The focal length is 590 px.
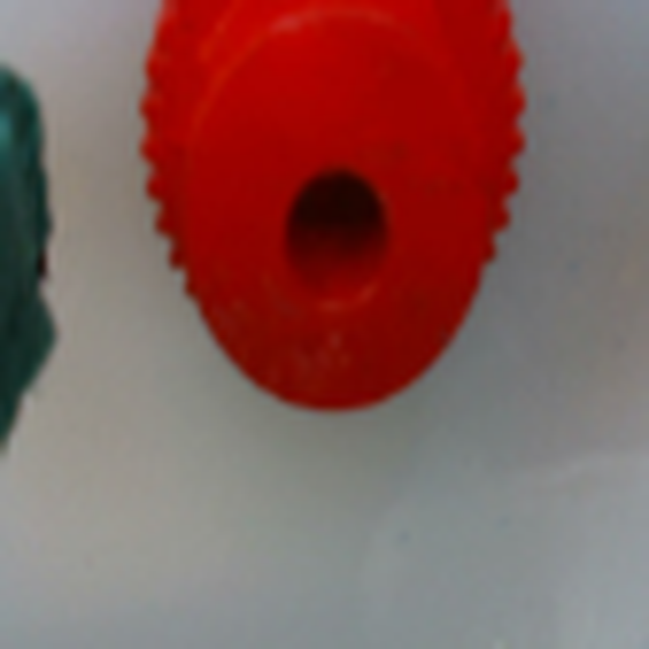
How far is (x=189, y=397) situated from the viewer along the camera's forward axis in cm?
29.2

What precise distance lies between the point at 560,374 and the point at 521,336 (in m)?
0.034

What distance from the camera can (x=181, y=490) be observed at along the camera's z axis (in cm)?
31.2

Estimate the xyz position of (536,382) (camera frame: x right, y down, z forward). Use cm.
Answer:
(11.1, 3.0, 30.1)

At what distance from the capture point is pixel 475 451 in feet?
0.997

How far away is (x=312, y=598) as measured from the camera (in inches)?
13.34

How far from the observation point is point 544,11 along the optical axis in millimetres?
244

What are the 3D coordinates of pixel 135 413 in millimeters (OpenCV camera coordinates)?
(-101, 46, 297)

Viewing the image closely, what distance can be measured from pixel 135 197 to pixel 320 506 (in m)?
0.187

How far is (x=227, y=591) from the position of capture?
13.33 inches

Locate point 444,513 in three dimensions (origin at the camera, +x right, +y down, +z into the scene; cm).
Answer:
(6.4, 10.4, 31.2)

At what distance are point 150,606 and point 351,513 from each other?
153 mm

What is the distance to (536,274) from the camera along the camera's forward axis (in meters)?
0.284

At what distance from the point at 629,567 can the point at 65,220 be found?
0.388 m

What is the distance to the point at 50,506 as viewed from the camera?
12.53 inches

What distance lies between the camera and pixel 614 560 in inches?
13.21

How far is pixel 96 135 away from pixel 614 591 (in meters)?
0.405

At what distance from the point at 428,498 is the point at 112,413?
176 millimetres
